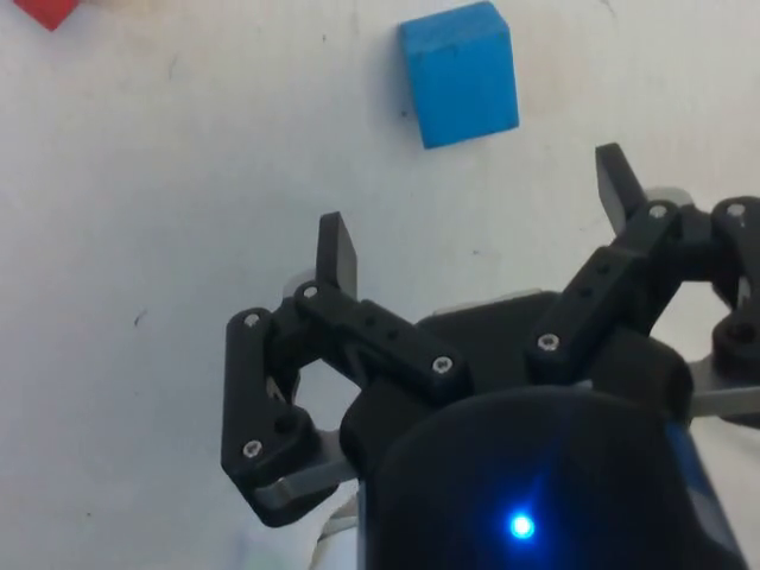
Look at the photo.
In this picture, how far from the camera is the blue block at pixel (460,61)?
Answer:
Close to 33.7 cm.
